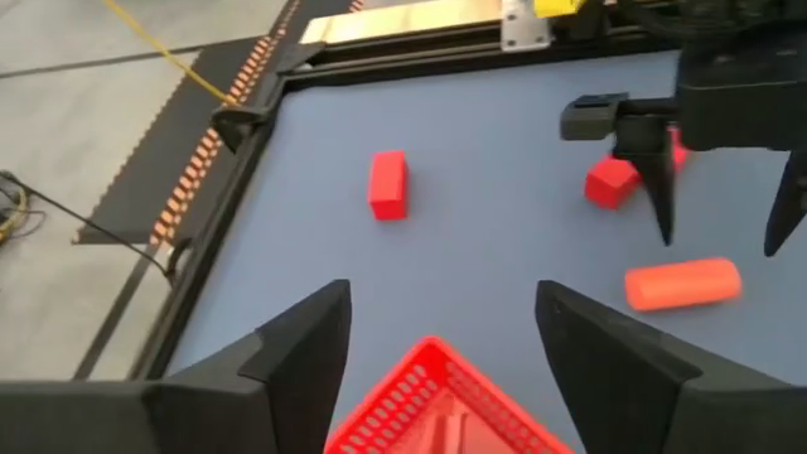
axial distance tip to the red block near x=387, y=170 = 27.6 cm.
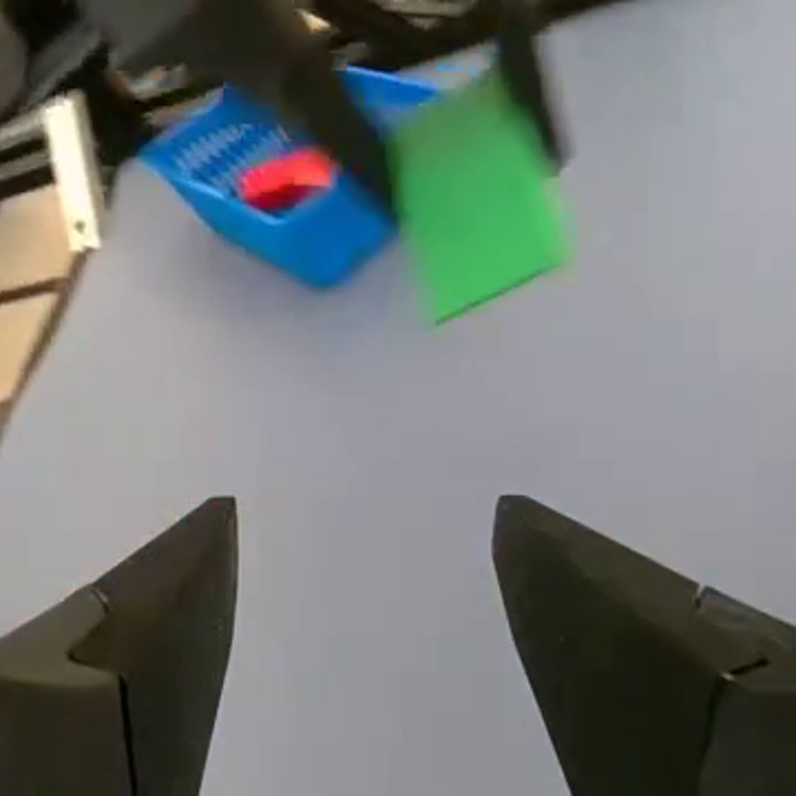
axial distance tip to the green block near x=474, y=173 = 6.2 cm.
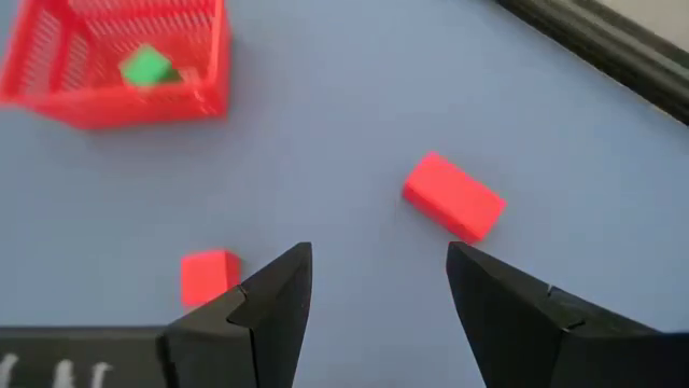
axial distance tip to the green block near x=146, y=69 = 18.5 cm.
